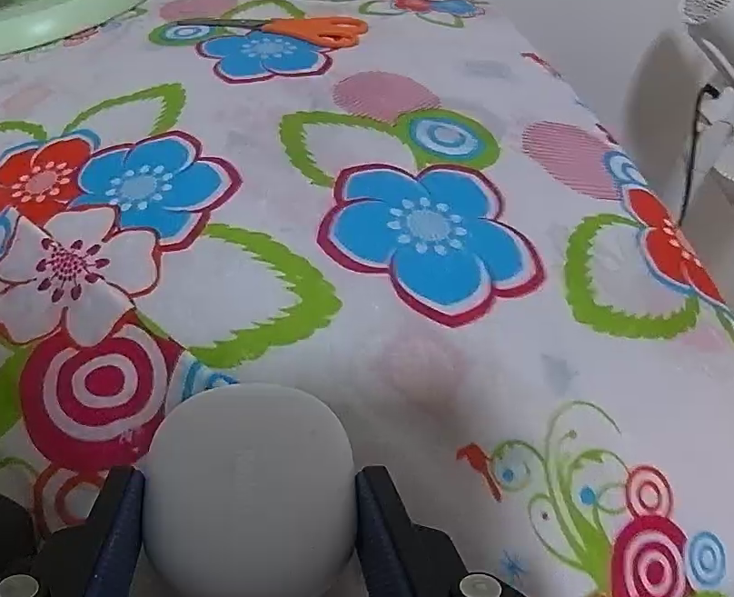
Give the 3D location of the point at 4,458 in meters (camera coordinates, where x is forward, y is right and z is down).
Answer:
(0.125, -0.098, 0.044)

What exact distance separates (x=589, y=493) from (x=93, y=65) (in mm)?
329

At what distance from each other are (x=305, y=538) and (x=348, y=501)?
0.01m

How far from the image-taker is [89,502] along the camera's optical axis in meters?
0.12

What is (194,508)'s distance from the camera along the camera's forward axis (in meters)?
0.10

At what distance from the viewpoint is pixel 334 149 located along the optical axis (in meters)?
0.23

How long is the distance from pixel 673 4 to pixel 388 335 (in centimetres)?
64.4

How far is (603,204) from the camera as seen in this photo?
227 mm

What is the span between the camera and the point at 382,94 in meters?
0.27

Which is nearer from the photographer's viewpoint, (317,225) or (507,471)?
(507,471)

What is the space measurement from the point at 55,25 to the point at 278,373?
33.0 centimetres

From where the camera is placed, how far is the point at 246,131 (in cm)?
23.7

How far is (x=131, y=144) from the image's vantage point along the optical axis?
0.744 ft

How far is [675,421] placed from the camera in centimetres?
15.8

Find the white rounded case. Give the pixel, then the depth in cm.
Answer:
(250, 499), 10.6 cm

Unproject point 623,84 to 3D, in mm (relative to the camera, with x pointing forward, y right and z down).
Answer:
(620, 335, -267)

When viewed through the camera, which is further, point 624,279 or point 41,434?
point 624,279

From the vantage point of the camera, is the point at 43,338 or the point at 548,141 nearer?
the point at 43,338
